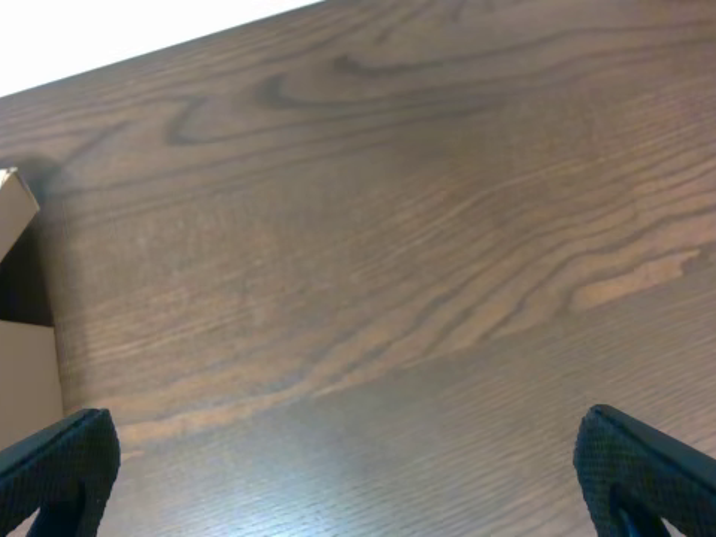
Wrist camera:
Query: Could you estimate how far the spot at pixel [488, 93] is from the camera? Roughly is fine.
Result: About 44 centimeters from the camera.
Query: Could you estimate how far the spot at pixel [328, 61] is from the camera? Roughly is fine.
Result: About 45 centimeters from the camera.
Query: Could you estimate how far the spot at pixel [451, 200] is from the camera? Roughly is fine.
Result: About 42 centimeters from the camera.
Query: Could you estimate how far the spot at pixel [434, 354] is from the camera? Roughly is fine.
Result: About 40 centimeters from the camera.
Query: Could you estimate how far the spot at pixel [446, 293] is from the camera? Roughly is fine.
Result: About 41 centimeters from the camera.
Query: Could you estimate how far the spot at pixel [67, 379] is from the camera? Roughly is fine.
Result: About 39 centimeters from the camera.
